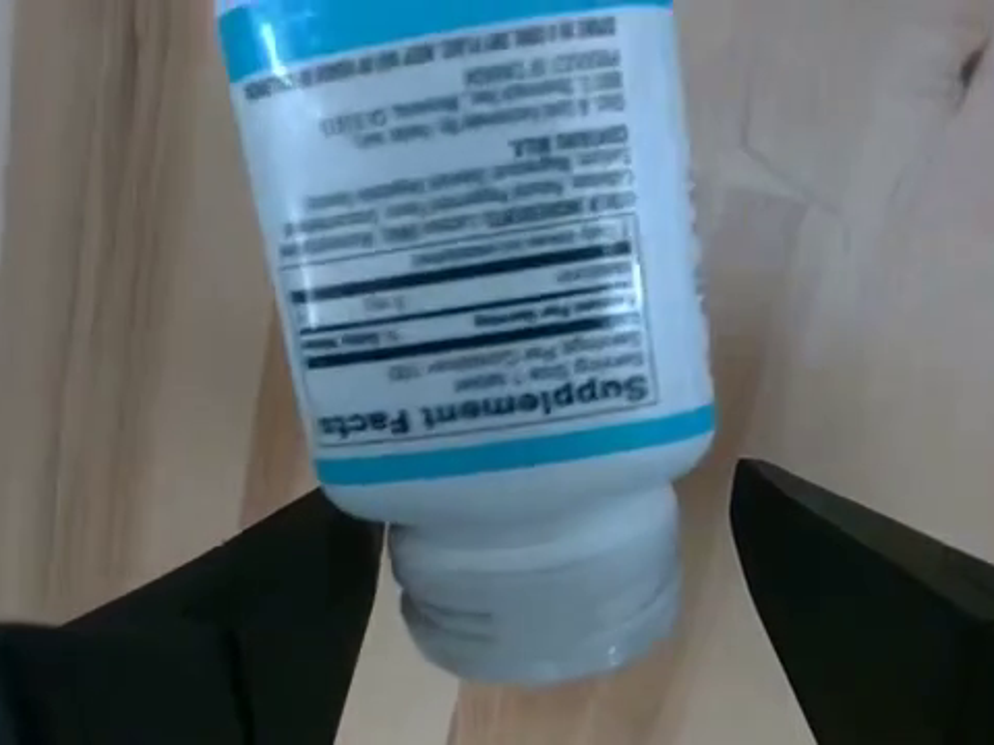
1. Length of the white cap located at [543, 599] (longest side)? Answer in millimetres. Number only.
34
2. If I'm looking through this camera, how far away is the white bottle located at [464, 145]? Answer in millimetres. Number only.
64
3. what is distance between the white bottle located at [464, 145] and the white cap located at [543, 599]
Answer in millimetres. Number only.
50
